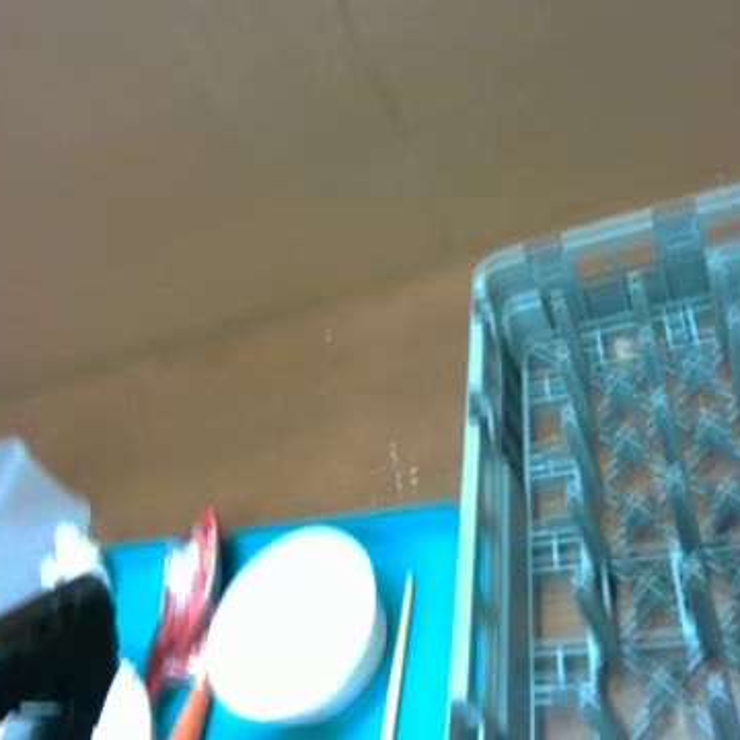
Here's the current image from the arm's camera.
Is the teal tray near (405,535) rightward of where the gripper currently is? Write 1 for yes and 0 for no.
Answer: 0
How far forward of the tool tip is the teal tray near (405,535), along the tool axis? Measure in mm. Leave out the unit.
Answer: 318
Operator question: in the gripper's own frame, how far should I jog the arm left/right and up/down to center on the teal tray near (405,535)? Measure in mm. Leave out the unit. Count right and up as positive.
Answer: [-20, -241]
